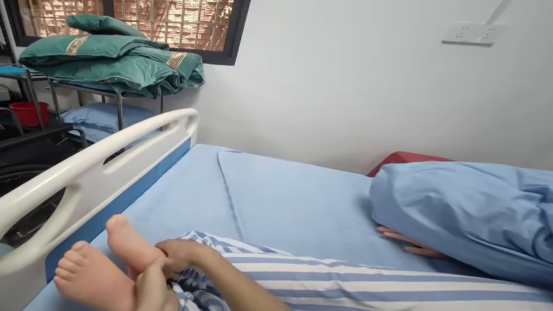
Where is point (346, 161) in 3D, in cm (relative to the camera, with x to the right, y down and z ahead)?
(37.0, 3.8, 152.1)

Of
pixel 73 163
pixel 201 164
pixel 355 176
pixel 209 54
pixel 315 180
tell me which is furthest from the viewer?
pixel 209 54

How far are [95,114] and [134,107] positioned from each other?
26.9 centimetres

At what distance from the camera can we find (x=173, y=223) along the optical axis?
525mm

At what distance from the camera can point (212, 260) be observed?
1.106ft

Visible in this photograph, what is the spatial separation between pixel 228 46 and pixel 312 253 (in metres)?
1.292

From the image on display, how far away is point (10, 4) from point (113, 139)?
208.8cm

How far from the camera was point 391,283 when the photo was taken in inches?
19.68

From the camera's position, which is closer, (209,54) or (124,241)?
(124,241)

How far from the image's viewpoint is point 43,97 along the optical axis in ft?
4.369

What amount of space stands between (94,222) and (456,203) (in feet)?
2.525

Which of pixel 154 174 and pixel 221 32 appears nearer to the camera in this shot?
pixel 154 174

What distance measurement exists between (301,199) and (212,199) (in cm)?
29.2

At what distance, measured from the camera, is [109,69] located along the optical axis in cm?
69.4

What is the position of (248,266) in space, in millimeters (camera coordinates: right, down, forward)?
(-53, 262, 419)

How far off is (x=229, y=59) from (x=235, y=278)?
4.253ft

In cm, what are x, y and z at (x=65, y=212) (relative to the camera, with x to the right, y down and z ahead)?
(-35.7, 14.2, 28.7)

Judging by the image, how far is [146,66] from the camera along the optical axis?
0.782m

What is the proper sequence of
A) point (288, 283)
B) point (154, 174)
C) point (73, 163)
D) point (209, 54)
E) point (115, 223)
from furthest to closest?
point (209, 54) → point (154, 174) → point (288, 283) → point (115, 223) → point (73, 163)

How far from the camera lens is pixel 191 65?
39.58 inches

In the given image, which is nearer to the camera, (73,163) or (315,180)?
(73,163)

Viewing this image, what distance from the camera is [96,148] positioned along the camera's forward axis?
1.040ft

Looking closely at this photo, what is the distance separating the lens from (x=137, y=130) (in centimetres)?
44.0
